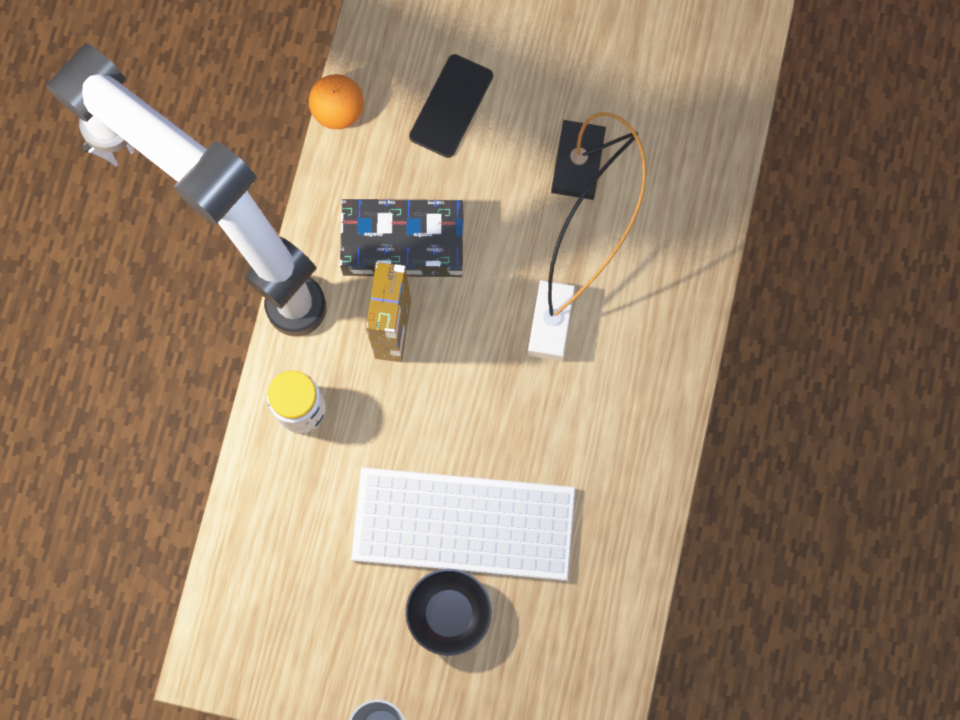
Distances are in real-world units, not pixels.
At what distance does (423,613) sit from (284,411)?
0.340m

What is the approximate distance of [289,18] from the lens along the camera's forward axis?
10.864 feet

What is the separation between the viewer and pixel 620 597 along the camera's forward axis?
2212 mm

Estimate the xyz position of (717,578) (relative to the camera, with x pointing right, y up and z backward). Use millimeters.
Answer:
(456, -420, -3065)

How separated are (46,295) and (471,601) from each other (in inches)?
54.34

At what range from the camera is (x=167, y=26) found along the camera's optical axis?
3308 millimetres

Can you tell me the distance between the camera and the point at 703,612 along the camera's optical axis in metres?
3.052

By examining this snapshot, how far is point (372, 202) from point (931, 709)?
60.22 inches

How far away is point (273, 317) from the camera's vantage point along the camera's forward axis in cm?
226.1

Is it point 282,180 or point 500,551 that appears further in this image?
point 282,180

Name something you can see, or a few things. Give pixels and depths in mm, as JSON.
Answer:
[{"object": "phone", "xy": [451, 106], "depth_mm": 2357}, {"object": "box", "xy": [388, 312], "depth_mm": 2103}]

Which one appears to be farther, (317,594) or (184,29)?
(184,29)

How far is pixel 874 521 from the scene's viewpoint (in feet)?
10.133

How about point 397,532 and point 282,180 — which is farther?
point 282,180

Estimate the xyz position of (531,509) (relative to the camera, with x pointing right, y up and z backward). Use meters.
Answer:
(0.072, -0.208, -2.221)

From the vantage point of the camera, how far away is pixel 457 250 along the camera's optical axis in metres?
2.260

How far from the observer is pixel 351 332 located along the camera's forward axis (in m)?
2.292

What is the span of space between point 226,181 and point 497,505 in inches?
25.34
